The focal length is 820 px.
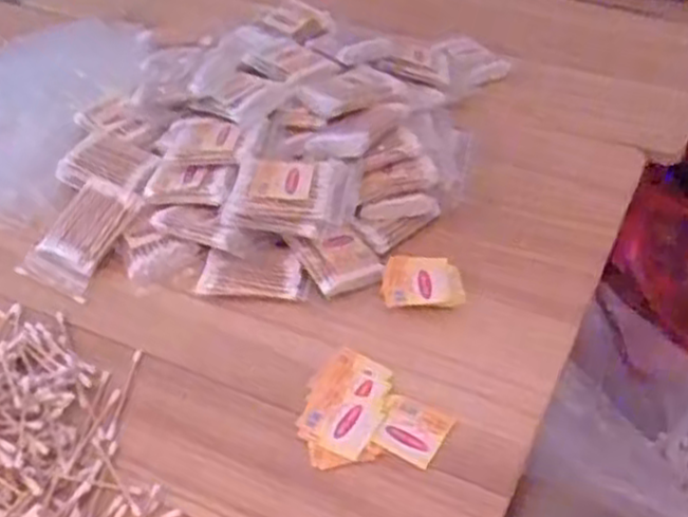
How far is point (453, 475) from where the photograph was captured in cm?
49.5

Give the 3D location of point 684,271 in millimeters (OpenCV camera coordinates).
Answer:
(469, 17, 1126)

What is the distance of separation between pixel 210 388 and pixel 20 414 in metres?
0.12

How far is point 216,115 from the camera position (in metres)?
0.67

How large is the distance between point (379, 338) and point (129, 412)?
17.5 cm

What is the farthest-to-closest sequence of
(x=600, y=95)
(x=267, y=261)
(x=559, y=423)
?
(x=600, y=95) → (x=559, y=423) → (x=267, y=261)

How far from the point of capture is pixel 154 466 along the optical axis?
0.50 meters

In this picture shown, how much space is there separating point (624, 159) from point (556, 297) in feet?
0.60

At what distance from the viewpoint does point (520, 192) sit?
0.69m

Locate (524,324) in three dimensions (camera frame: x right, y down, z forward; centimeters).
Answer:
(13.0, 4.7, 58.7)

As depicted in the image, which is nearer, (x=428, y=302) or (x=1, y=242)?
(x=428, y=302)

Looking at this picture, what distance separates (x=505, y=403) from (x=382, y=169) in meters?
0.20

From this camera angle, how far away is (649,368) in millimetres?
1110

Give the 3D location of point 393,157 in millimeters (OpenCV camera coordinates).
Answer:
(38, -78, 631)

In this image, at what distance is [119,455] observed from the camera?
1.668 feet

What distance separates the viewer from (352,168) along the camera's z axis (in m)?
0.62

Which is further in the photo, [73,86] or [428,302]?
[73,86]

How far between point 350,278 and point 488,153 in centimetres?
19.5

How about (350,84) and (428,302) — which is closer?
(428,302)

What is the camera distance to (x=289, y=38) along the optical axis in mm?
763

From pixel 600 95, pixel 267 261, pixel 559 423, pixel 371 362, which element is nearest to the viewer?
pixel 371 362

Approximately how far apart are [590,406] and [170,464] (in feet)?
1.33

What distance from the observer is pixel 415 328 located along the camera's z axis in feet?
1.90
